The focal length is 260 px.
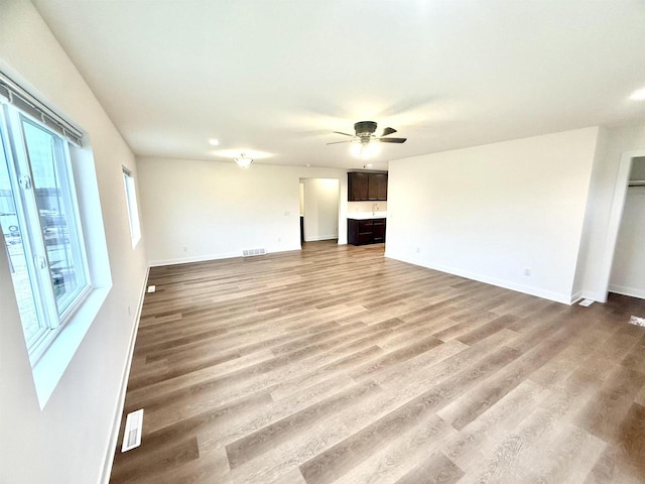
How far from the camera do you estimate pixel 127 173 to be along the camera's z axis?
4016 mm

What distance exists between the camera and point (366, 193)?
8422 mm

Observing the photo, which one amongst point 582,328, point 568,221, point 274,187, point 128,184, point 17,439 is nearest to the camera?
point 17,439

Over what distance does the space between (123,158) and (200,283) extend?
223cm

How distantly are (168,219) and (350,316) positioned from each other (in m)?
4.74

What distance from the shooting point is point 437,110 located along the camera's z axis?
2701mm

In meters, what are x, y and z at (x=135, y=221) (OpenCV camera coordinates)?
(-3.36, -0.37, 4.75)

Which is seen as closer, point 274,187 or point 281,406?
point 281,406

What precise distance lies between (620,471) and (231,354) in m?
2.84

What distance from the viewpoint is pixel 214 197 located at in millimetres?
6270

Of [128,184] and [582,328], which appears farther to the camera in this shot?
[128,184]

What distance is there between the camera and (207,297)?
4.04 metres

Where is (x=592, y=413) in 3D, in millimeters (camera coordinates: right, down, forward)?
(1933, 1232, 1896)

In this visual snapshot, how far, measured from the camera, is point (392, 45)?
1.58m

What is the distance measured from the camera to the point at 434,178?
5.32m

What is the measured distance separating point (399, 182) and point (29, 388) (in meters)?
6.19

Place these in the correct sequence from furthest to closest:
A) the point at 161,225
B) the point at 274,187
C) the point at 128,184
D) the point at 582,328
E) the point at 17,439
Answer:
the point at 274,187, the point at 161,225, the point at 128,184, the point at 582,328, the point at 17,439

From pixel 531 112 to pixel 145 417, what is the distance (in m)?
4.40

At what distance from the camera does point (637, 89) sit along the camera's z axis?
2.21 metres

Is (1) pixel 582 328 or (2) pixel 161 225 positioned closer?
(1) pixel 582 328

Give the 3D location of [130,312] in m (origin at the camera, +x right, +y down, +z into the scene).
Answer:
(-2.10, 0.76, 2.88)

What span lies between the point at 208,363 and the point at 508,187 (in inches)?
190

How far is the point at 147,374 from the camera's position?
7.57 feet
